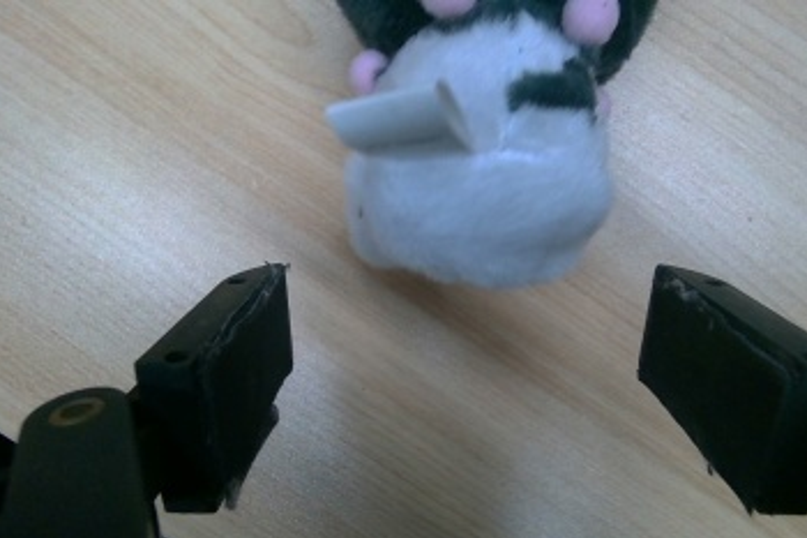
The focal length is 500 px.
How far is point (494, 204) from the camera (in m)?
0.081
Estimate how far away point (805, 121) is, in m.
0.133
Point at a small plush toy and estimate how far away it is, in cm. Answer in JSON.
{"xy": [478, 208], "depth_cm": 8.2}
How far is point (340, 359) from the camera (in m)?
0.135
